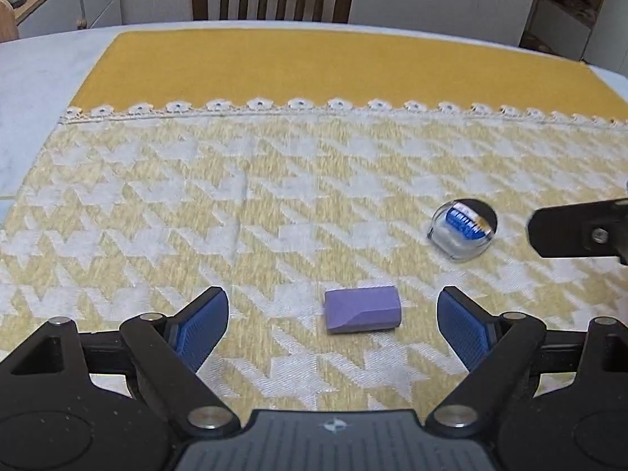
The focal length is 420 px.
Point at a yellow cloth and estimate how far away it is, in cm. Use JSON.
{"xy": [196, 66], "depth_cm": 38.7}
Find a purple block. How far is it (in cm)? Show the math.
Pixel: (351, 309)
Opposite edges: (325, 312), (400, 307)
Size in the image = √((400 − 325)² + (312 − 307)²) = 75 px
Actual size ≈ 3.8 cm
Depth = focal length × actual size ÷ size in the image = 420 × 3.8 ÷ 75 = 21.3 cm
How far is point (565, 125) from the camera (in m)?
0.398
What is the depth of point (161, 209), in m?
0.251
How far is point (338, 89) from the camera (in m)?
0.382
